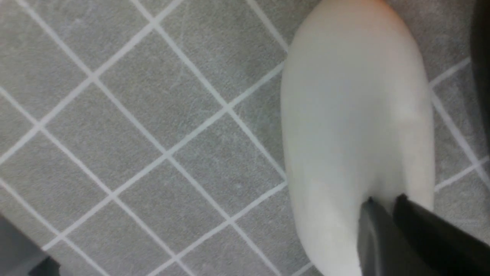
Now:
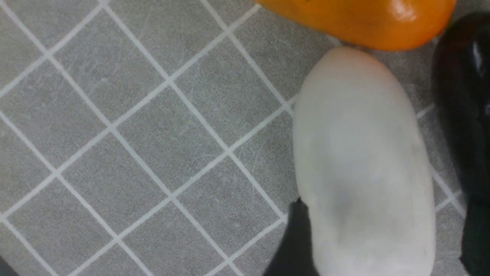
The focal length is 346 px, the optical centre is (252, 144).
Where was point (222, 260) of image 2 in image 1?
[224, 219]
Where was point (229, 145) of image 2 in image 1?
[227, 100]
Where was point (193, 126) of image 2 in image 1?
[186, 78]
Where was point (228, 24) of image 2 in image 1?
out of view
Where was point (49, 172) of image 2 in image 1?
[32, 125]
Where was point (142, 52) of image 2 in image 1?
out of view
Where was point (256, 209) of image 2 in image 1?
[258, 170]
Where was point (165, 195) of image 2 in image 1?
[160, 153]
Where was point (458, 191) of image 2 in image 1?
[485, 158]
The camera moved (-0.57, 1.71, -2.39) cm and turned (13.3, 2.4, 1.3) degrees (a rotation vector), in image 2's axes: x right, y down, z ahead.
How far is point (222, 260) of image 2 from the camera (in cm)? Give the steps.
Match in image 1: (224, 219)
Lens distortion: small
Without the rotation = (224, 219) rotated by (-13.3, -2.4, -1.3) degrees = (209, 311)
Parallax in y = 311 - 260 = 51 px
Pixels from centre = 311 - 144 = 167 px
Depth = (focal length * move down - pixels from centre * move ahead) / parallax = (346 * 1.71 - 167 * (-2.39)) / 51 = (591.66 - (-399.13)) / 51 = 990.79 / 51 = 19.4 cm
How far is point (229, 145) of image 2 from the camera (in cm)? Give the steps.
Match in image 1: (227, 100)
Lens distortion: small
Without the rotation = (227, 100) rotated by (-13.3, -2.4, -1.3) degrees = (212, 181)
Parallax in y = 181 - 145 = 36 px
Pixels from centre = 181 - 144 = 37 px
Depth = (focal length * move down - pixels from centre * move ahead) / parallax = (346 * 1.71 - 37 * (-2.39)) / 36 = (591.66 - (-88.43)) / 36 = 680.09 / 36 = 18.9 cm
